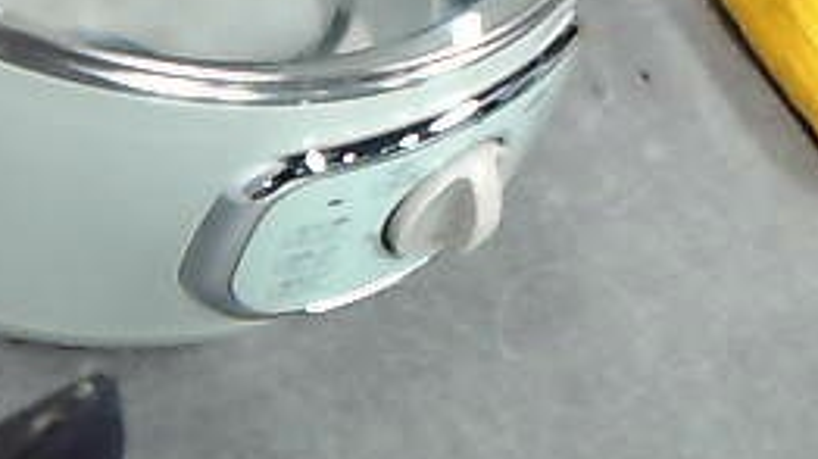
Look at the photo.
1. Not the length, the width: how wide is the knob near (448, 210), in mm? Leave out the unit.
33
